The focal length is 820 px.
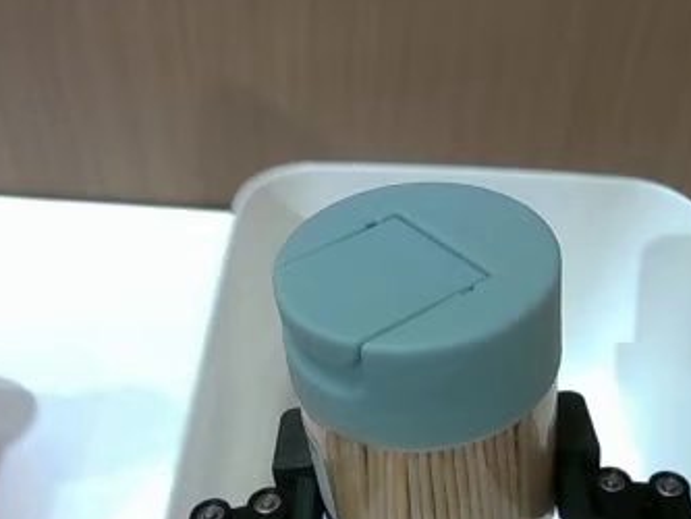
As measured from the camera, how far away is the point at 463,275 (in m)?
0.122

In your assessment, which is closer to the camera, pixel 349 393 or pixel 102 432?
pixel 349 393

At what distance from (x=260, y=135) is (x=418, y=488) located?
1.190ft

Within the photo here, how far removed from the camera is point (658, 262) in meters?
0.349

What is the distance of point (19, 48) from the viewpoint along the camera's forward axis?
1.452ft

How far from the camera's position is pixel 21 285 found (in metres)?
0.459

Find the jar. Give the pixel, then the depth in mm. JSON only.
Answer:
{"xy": [413, 385], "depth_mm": 114}

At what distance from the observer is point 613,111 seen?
1.439ft

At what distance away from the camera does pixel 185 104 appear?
0.459 m

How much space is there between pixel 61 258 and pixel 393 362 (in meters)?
0.401

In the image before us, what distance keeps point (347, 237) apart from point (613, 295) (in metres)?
0.270

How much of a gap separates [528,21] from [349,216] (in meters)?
0.306

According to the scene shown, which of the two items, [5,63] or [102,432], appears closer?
[102,432]

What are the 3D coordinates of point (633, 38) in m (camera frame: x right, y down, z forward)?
(0.151, -0.115, 0.407)

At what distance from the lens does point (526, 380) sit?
0.120 m

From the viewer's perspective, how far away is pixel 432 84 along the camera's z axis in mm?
437

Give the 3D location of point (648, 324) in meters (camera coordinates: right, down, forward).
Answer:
(0.138, 0.030, 0.366)

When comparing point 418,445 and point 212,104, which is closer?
point 418,445
